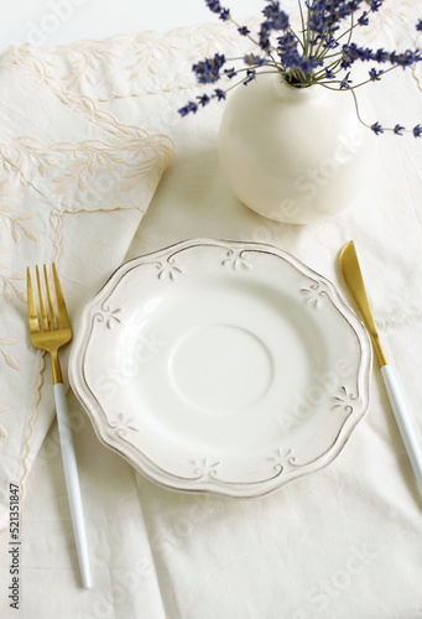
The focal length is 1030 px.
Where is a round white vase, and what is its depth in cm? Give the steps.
Location: (293, 149)
Endpoints: (223, 116), (365, 182)
Span in pixels = sqrt((365 - 223)^2 + (182 - 116)^2) = 157 px
Physical span ≈ 9.6 cm
Depth = focal length * physical span / span in pixels = 1030 * 9.6 / 157 = 63.0 cm
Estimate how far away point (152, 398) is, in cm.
60.3
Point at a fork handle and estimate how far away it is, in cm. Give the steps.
Location: (72, 482)
Endpoints: (57, 383), (87, 588)
Span in pixels = sqrt((87 - 57)^2 + (588 - 383)^2) = 207 px
Physical span ≈ 11.8 cm
Depth = focal length * physical span / span in pixels = 1030 * 11.8 / 207 = 58.7 cm
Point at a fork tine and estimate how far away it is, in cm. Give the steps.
Location: (61, 301)
Endpoints: (53, 263), (66, 328)
Span in pixels = sqrt((66 - 53)^2 + (328 - 263)^2) = 66 px
Physical span ≈ 4.1 cm
Depth = focal length * physical span / span in pixels = 1030 * 4.1 / 66 = 64.0 cm
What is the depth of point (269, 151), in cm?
62.6
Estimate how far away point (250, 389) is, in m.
0.61
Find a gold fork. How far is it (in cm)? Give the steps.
Location: (51, 343)
Endpoints: (43, 266), (88, 588)
Span in pixels = sqrt((88 - 43)^2 + (588 - 266)^2) = 325 px
Physical span ≈ 19.8 cm
Depth = focal length * physical span / span in pixels = 1030 * 19.8 / 325 = 62.8 cm
